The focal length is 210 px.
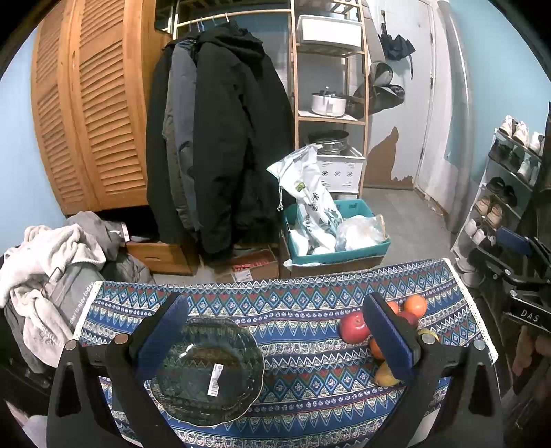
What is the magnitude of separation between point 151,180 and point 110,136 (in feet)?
0.893

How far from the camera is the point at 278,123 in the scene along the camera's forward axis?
67.5 cm

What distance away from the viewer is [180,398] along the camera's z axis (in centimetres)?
29.6

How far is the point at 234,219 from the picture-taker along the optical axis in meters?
0.775

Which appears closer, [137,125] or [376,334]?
[376,334]

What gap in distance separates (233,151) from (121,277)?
74.8cm

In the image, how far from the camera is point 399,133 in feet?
4.614

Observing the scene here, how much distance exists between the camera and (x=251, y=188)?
711mm

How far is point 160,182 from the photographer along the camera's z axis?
599 millimetres

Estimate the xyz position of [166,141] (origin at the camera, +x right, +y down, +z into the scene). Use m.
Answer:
(-0.319, -0.271, 0.527)

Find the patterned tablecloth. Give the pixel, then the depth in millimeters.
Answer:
[302, 344], 394 millimeters

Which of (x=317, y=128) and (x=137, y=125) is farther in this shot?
(x=317, y=128)

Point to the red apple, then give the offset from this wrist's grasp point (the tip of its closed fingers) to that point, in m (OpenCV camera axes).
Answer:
(355, 327), offset (0.166, 0.158, 0.248)

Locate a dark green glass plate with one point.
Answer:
[206, 372]

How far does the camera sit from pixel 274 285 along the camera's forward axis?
50.1 cm

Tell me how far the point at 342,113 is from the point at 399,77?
1.071 m

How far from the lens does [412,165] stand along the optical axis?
1.586 metres

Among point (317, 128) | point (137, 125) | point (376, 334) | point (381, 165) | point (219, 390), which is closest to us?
point (376, 334)

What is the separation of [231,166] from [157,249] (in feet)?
1.924

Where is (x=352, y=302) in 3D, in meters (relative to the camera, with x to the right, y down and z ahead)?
(0.193, 0.172, 0.477)
